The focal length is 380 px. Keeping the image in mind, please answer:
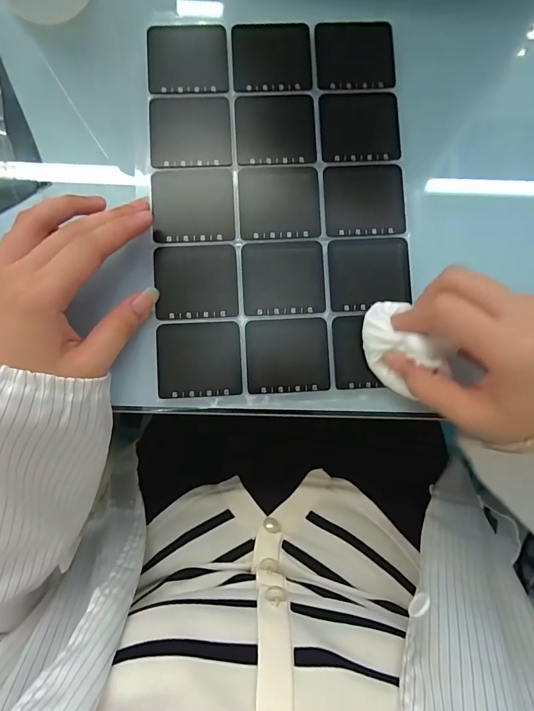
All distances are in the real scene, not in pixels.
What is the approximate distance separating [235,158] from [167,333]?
0.427 feet

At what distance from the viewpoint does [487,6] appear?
0.434m

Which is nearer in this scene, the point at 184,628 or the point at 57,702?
the point at 57,702

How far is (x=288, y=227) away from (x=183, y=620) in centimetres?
26.4

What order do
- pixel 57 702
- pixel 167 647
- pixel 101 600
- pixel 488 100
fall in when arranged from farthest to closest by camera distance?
pixel 488 100 > pixel 101 600 > pixel 167 647 > pixel 57 702

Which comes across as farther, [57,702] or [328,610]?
[328,610]

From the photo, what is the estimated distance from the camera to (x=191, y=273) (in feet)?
0.849

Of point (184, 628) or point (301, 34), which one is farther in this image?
point (301, 34)

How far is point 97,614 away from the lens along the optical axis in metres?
0.234

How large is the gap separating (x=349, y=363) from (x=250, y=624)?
17.4 centimetres

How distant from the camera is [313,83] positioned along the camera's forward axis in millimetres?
267

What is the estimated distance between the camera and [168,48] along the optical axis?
0.264 m

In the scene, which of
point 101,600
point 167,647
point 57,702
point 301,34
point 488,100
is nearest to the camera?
point 57,702

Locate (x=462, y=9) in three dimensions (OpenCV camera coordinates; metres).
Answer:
(0.227, -0.402, 0.440)

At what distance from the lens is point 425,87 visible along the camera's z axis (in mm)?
494

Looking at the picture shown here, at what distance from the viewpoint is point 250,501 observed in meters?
0.336

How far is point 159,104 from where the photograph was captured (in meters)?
0.262

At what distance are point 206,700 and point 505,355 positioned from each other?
23.3 cm

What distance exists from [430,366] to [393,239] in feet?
0.318

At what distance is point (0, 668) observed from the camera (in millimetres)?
227

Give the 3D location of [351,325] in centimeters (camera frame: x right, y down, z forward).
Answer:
(5.7, -2.0, 25.9)

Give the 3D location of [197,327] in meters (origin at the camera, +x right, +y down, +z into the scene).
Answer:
(-0.047, -0.019, 0.255)

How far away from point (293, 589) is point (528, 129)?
569 millimetres
